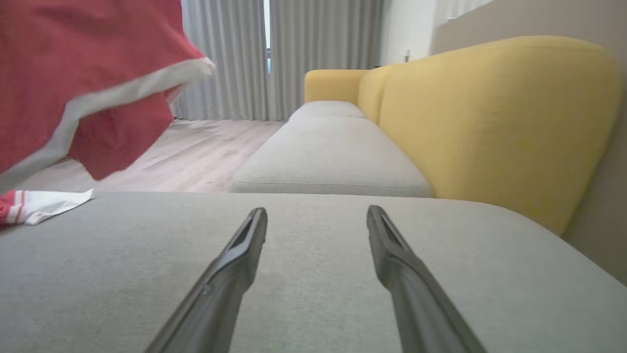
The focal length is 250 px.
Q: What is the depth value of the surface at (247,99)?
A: 3704 mm
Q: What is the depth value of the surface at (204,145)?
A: 2347 mm
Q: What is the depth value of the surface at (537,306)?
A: 229 mm
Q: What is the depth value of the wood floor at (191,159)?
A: 1946 mm
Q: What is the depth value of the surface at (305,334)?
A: 201 mm
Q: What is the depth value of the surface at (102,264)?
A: 272 mm
